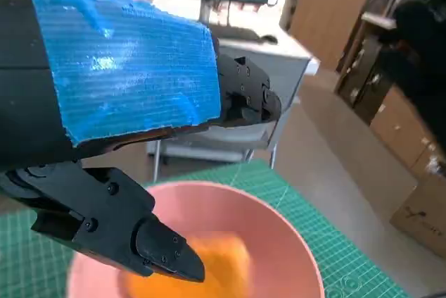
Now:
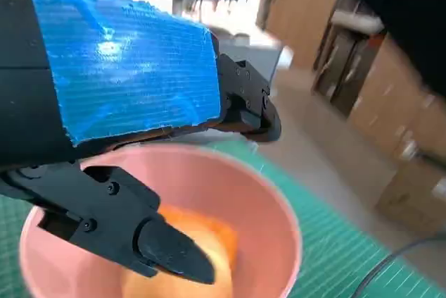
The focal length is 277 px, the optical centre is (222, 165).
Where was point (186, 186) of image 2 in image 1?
[212, 218]
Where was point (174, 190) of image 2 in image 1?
[201, 221]
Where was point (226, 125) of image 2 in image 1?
on the gripper
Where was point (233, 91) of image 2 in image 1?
on the gripper
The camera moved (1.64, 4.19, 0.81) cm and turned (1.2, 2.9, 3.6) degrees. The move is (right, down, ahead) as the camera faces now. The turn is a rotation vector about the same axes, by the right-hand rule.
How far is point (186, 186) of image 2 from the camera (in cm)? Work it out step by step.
In image 1: (212, 218)
Lens distortion: small
Without the rotation = (212, 218) rotated by (-1.2, -2.9, -3.6) degrees = (201, 225)
Disparity in y = 225 - 186 = 39 px
Pixels from centre = 225 - 165 = 60 px
Depth = (focal length * move down - pixels from centre * move ahead) / disparity = (277 * 4.19 - 60 * 0.81) / 39 = (1160.63 - 48.6) / 39 = 1112.03 / 39 = 28.5 cm
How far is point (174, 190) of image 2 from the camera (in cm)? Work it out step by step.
In image 1: (201, 221)
Lens distortion: small
Without the rotation = (201, 221) rotated by (-1.2, -2.9, -3.6) degrees = (190, 229)
Disparity in y = 229 - 190 = 39 px
Pixels from centre = 229 - 165 = 64 px
Depth = (focal length * move down - pixels from centre * move ahead) / disparity = (277 * 4.19 - 64 * 0.81) / 39 = (1160.63 - 51.84) / 39 = 1108.79 / 39 = 28.4 cm
